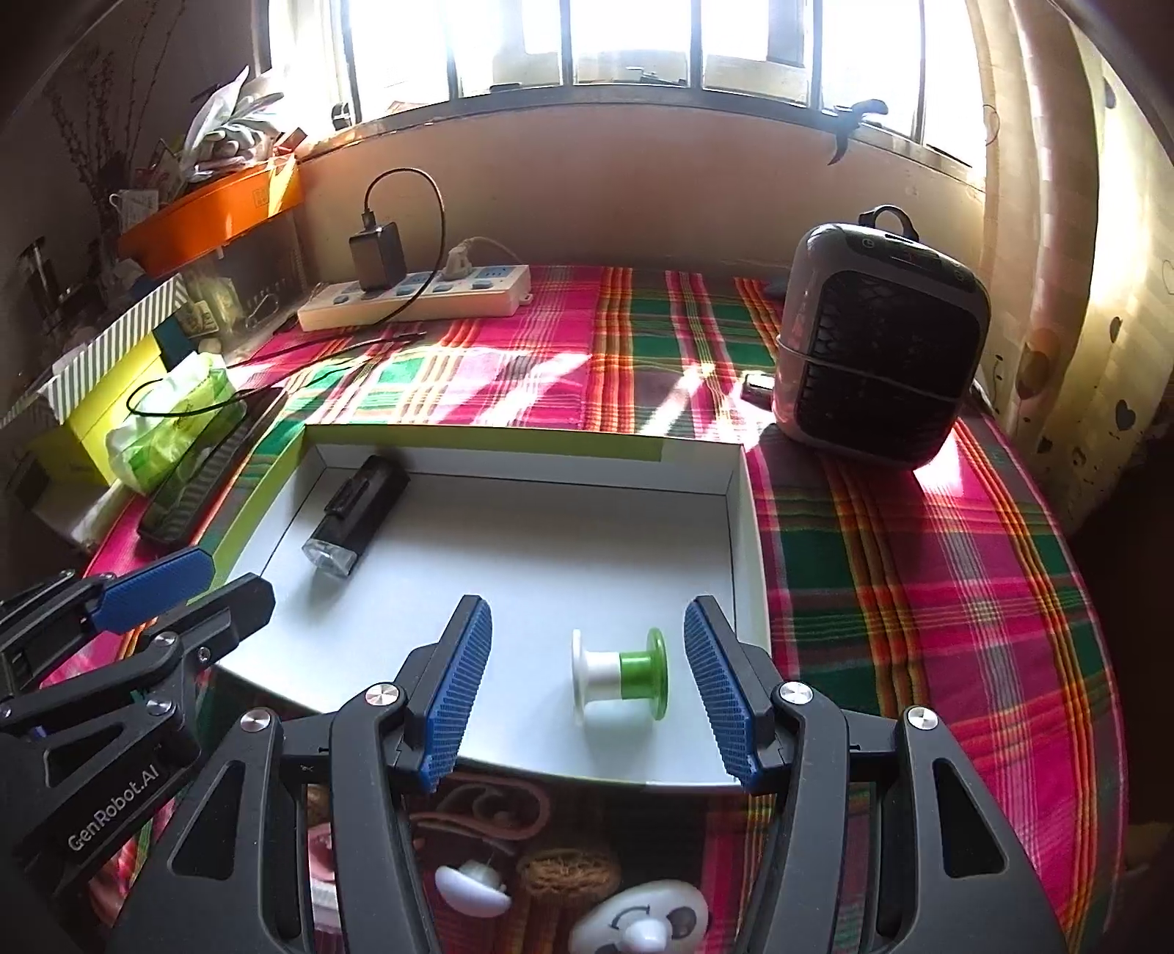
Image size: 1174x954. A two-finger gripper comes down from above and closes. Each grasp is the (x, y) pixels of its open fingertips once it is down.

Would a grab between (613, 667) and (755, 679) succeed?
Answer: No

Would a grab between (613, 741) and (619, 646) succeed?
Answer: Yes

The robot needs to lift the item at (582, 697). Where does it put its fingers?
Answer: [[542, 673], [689, 686]]

